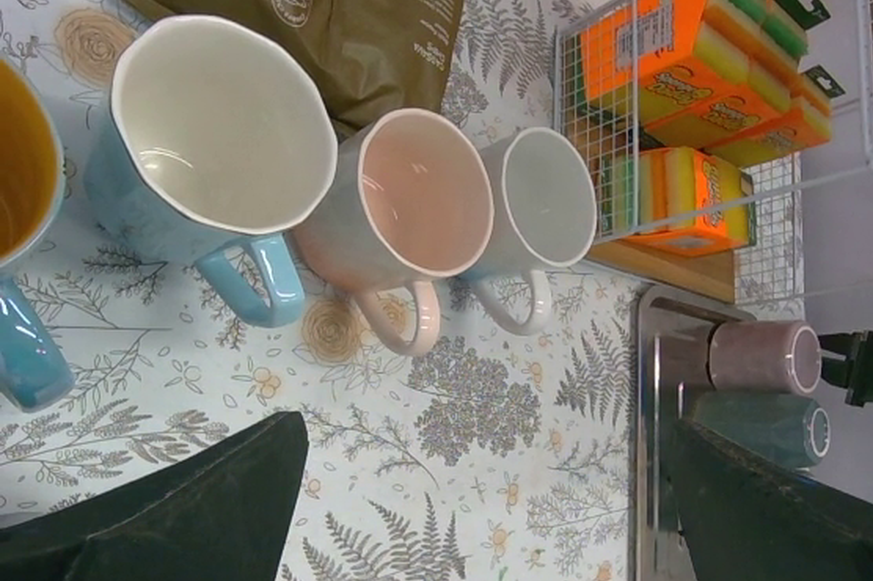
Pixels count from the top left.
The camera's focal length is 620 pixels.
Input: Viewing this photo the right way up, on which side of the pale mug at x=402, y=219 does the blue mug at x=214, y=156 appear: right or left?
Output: left
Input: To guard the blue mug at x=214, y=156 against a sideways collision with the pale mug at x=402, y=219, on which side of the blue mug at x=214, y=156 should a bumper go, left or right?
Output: right
